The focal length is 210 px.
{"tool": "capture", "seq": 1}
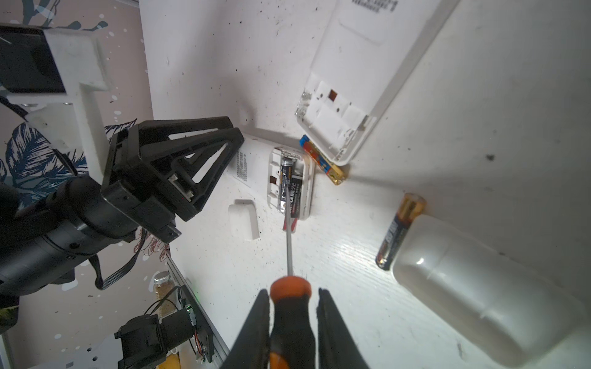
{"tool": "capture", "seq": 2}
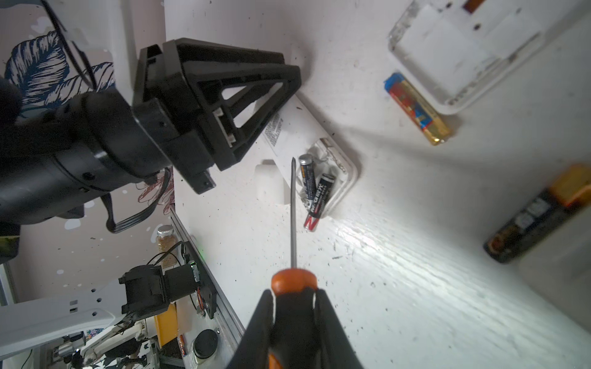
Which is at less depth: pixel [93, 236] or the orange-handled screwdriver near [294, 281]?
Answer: the orange-handled screwdriver near [294, 281]
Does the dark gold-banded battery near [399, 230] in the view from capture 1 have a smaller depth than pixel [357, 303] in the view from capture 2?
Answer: yes
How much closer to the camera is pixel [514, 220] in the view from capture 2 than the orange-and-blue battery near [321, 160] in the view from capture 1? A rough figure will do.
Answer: 2 in
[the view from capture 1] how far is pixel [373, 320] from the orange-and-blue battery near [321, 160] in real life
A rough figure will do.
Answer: approximately 4 in
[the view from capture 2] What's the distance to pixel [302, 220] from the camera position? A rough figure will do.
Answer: approximately 8 in
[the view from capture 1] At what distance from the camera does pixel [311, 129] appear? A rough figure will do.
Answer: approximately 6 in
